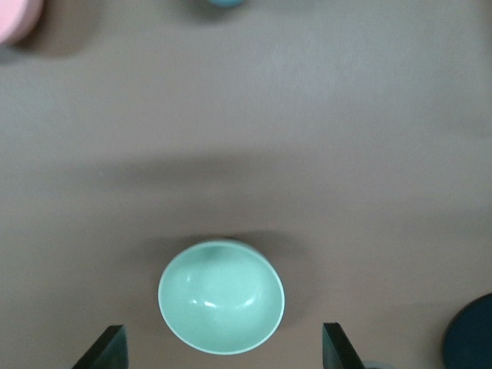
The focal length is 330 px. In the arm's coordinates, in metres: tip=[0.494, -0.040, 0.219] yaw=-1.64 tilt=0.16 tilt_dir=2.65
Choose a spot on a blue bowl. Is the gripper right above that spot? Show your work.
Blue bowl: pixel (221, 300)
Going straight down, the gripper lands at: (248, 209)
Offset right in the picture ≈ -0.033 m
Offset up in the picture ≈ -0.114 m
Picture right, in the arm's axes = (cos(yaw), sin(yaw)) = (cos(-1.64), sin(-1.64)) = (-0.069, -0.998)
Picture up, in the arm's axes = (-sin(yaw), cos(yaw)) = (0.998, -0.069)
Move = offset right × picture right + offset up × picture up = -0.033 × (-0.069, -0.998) + (-0.114) × (0.998, -0.069) = (-0.111, 0.041) m
New position = tip + move = (0.494, -0.040) + (-0.111, 0.041) = (0.383, 0.001) m
Length of the move = √((-0.111)² + 0.041²) = 0.118 m
Lined up (within 0.02 m)? 0.118 ≥ 0.02, so no
